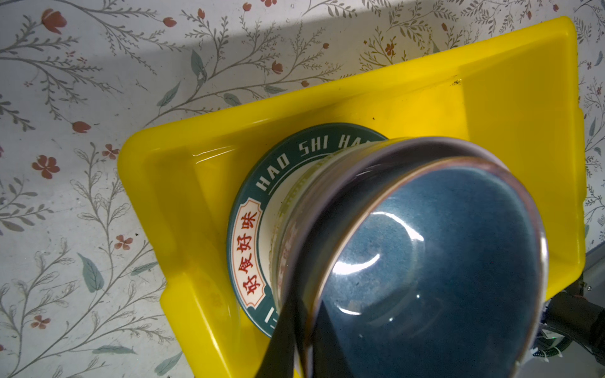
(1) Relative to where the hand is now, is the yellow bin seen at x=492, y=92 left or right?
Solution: right
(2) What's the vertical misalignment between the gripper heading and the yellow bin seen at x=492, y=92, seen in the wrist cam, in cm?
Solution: up: 7.1 centimetres
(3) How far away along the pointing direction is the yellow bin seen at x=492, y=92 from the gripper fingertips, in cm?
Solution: about 20.0 centimetres
